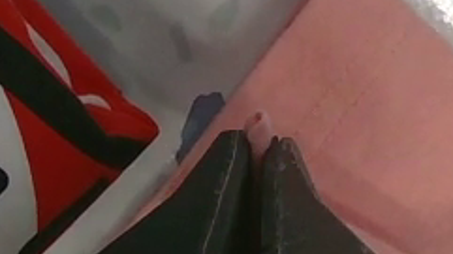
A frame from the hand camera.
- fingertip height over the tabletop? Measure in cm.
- 4.0 cm
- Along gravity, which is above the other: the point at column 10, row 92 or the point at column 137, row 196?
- The point at column 10, row 92
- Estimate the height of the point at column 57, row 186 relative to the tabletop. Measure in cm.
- 5.9 cm
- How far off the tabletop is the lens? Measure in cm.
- 17.9 cm
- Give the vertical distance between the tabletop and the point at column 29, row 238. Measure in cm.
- 5.8 cm
